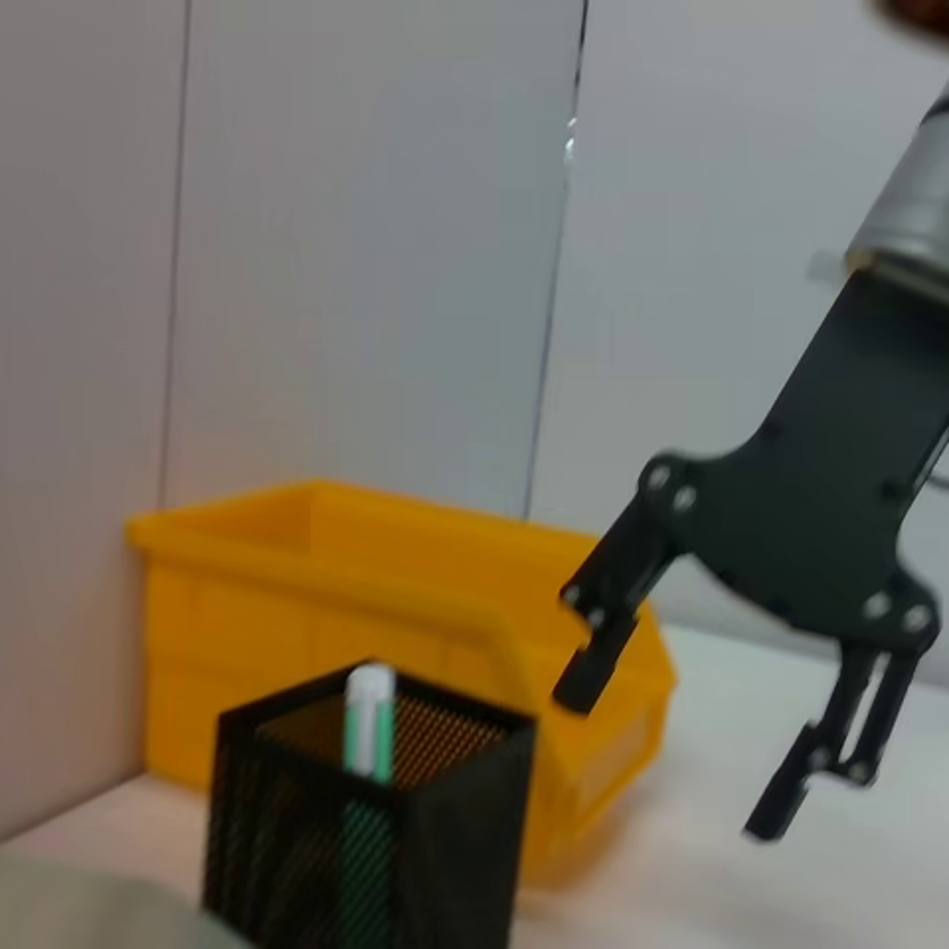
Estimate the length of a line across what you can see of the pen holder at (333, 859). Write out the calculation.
Physical span ≈ 9.5 cm
Edges: (211, 800), (522, 830)
Apparent span = sqrt((522 - 211)^2 + (830 - 800)^2) = 312 px
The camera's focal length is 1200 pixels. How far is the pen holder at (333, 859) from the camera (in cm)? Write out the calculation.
Depth = focal length * physical span / apparent span = 1200 * 9.5 / 312 = 36.5 cm
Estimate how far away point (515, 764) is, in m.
0.370
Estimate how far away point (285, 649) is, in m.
0.502
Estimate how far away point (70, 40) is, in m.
0.450
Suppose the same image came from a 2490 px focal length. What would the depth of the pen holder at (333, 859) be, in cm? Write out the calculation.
Depth = focal length * physical span / apparent span = 2490 * 9.5 / 312 = 75.8 cm
